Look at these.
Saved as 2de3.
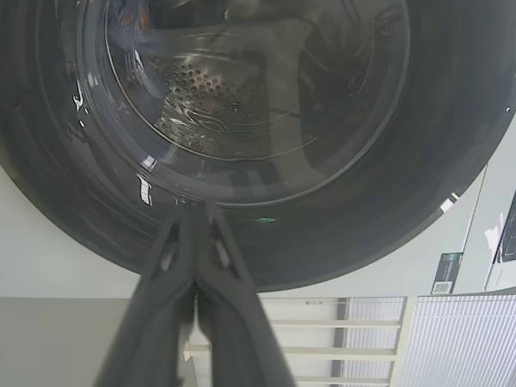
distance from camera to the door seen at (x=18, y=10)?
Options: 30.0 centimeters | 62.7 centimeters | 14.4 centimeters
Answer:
30.0 centimeters
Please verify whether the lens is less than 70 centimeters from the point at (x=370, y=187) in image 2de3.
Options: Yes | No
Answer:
Yes
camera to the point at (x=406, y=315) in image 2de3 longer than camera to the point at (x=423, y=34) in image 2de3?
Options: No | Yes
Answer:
Yes
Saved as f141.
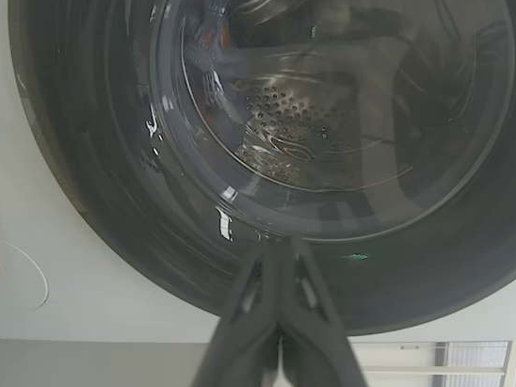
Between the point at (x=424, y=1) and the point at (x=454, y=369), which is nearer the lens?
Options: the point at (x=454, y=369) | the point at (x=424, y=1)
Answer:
the point at (x=424, y=1)
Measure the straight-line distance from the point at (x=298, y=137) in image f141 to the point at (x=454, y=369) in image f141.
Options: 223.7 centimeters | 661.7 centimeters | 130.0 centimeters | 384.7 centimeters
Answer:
130.0 centimeters
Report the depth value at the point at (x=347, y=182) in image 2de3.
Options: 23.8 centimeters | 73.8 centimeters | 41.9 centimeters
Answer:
41.9 centimeters
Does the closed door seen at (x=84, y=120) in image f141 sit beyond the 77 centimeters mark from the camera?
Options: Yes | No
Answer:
No
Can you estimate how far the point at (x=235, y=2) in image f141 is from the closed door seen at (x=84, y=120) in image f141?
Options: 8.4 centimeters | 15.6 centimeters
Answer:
15.6 centimeters
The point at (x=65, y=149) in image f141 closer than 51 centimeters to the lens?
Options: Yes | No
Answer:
Yes
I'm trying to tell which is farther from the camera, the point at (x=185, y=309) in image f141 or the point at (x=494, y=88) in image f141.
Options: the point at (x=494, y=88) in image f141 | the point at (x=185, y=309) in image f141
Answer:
the point at (x=185, y=309) in image f141
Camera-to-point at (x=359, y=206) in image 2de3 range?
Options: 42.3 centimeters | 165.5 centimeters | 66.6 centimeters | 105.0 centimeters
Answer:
42.3 centimeters
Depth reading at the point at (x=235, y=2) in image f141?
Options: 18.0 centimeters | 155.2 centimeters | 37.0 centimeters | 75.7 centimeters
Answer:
37.0 centimeters
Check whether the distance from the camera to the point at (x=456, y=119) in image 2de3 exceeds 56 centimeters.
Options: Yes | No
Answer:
No
